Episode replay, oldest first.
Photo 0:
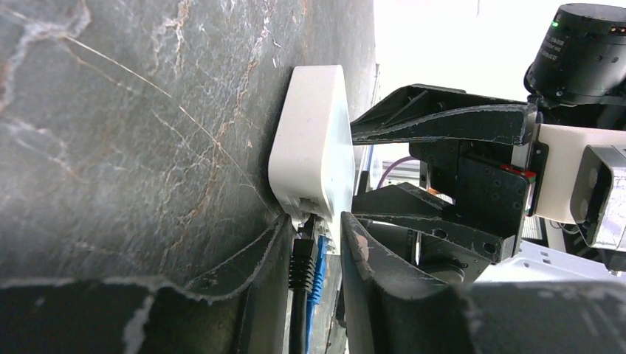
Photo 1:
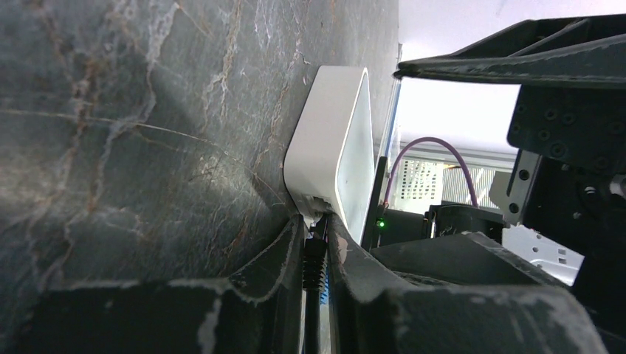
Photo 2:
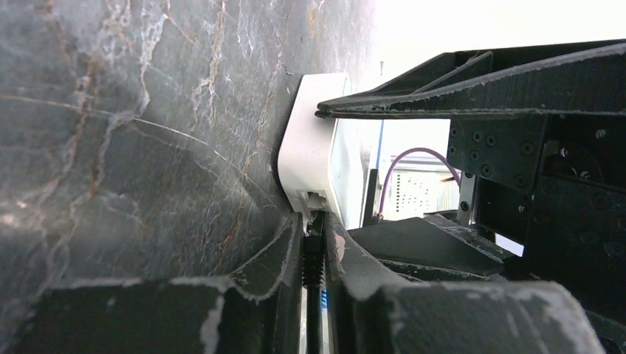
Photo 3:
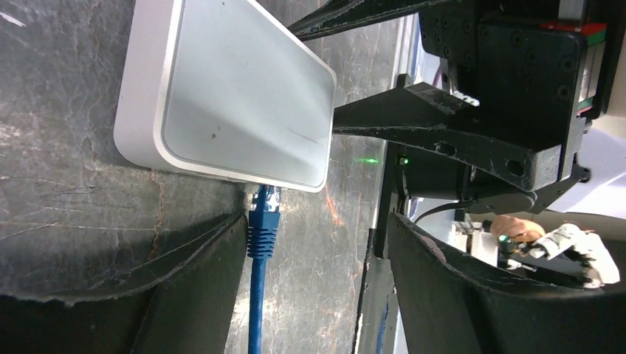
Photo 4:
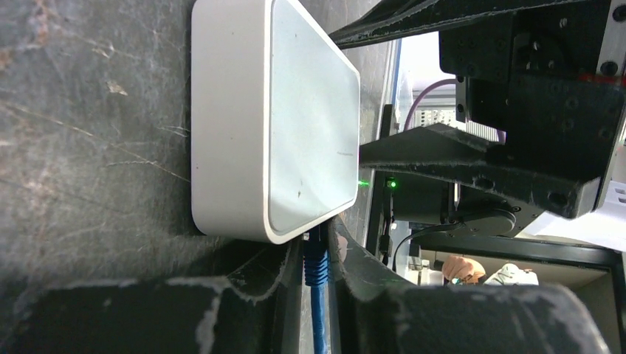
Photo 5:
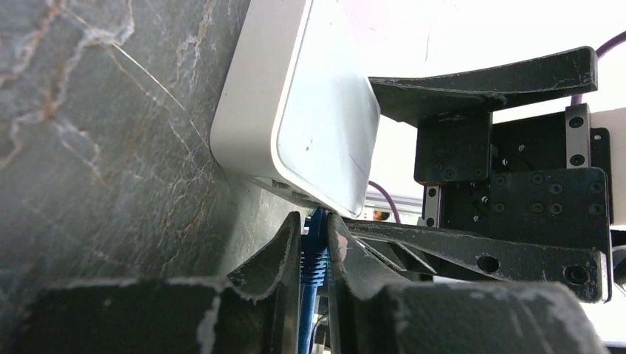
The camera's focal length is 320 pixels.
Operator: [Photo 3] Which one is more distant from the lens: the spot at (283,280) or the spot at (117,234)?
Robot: the spot at (283,280)
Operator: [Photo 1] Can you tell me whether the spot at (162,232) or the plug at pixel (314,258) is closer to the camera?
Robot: the spot at (162,232)
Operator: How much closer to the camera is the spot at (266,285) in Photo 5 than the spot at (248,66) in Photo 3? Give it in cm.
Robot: 5.1 cm
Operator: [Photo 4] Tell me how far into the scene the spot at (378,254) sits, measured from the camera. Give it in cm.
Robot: 32.8 cm
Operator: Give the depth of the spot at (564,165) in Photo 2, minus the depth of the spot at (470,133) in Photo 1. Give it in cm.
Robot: -52.9 cm
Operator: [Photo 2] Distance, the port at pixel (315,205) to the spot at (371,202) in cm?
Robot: 29.2 cm
